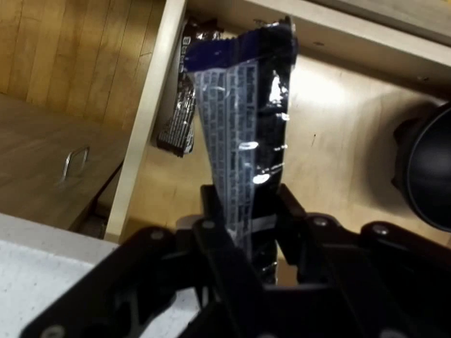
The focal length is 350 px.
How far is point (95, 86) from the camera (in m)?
1.05
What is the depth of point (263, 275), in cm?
16.3
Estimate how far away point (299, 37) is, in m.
0.31
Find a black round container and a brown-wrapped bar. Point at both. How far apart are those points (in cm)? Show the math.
Black round container: pixel (448, 166), depth ~ 34.2 cm
Brown-wrapped bar: pixel (177, 123), depth ~ 33.7 cm
Offset across the image ~ 26.4 cm
Depth offset = 34.2 - 33.7 = 0.5 cm
Straight-line distance = sqrt(offset across the image**2 + depth offset**2) = sqrt(26.4**2 + 0.5**2) = 26.4 cm
